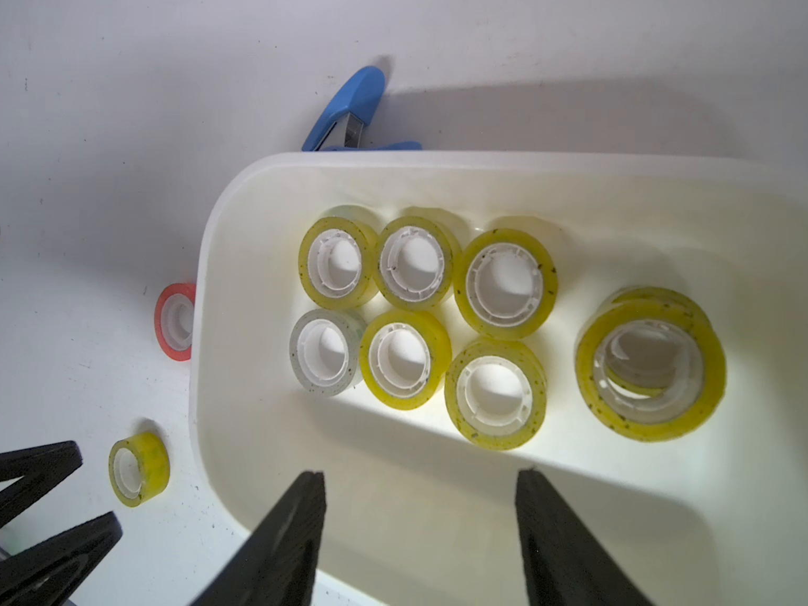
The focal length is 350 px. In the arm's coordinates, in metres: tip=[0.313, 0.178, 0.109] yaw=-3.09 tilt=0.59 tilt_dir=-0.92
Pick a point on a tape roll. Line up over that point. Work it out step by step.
Tape roll: pixel (495, 385)
Where the gripper would land: (482, 395)
Error right in the image ≈ 0.006 m
Error up in the image ≈ 0.004 m
Image right, in the arm's axes = (cos(yaw), sin(yaw)) = (cos(-3.09), sin(-3.09)) = (-0.999, -0.052)
Image up, in the arm's axes = (-sin(yaw), cos(yaw)) = (0.052, -0.999)
Move = error right · image right + error up · image up = 0.006 · (-0.999, -0.052) + 0.004 · (0.052, -0.999) = (-0.006, -0.004) m
New position = tip + move = (0.313, 0.178) + (-0.006, -0.004) = (0.307, 0.174) m
Length of the move = √((-0.006)² + (-0.004)²) = 0.007 m
Lined up before the move (within 0.02 m)? 0.007 < 0.02, so yes
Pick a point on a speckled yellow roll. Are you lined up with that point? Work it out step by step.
Speckled yellow roll: pixel (407, 341)
Where the gripper would land: (482, 395)
Error right in the image ≈ -0.043 m
Error up in the image ≈ 0.023 m
Image right, in the arm's axes = (cos(yaw), sin(yaw)) = (cos(-3.09), sin(-3.09)) = (-0.999, -0.052)
Image up, in the arm's axes = (-sin(yaw), cos(yaw)) = (0.052, -0.999)
Move = error right · image right + error up · image up = -0.043 · (-0.999, -0.052) + 0.023 · (0.052, -0.999) = (0.044, -0.021) m
New position = tip + move = (0.313, 0.178) + (0.044, -0.021) = (0.357, 0.157) m
Length of the move = √(0.044² + (-0.021)²) = 0.049 m
Lined up (within 0.02 m)? 0.049 ≥ 0.02, so no
